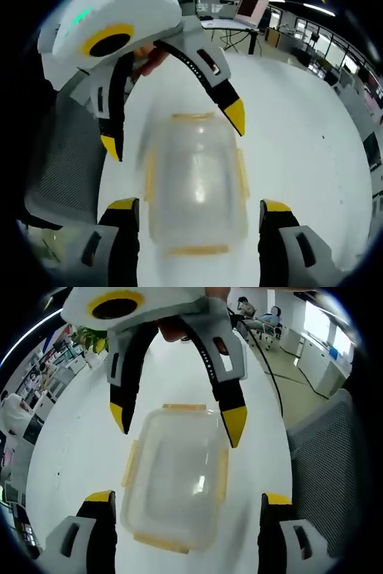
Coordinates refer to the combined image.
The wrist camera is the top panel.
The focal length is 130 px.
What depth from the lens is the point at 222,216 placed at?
0.577 feet

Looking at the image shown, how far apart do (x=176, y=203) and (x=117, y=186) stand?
124 mm

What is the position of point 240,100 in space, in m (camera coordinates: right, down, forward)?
(0.040, -0.041, 0.105)

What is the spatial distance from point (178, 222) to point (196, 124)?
190 mm

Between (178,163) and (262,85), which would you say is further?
(262,85)

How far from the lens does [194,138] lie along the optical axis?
246 millimetres

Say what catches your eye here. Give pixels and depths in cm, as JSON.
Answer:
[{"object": "blurred container", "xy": [194, 185], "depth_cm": 20.2}]

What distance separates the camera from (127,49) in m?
0.063

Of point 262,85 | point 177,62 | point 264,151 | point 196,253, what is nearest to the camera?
point 196,253

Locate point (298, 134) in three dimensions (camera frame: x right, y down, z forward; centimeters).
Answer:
(25.8, -2.9, 24.4)

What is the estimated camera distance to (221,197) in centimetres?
19.1

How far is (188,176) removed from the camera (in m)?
0.210

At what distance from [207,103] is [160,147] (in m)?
0.150

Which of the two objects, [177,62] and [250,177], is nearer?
[250,177]

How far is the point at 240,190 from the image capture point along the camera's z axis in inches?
7.67

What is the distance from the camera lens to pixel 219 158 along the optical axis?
223mm

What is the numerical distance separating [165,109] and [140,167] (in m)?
0.148

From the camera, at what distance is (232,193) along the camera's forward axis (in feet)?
0.634
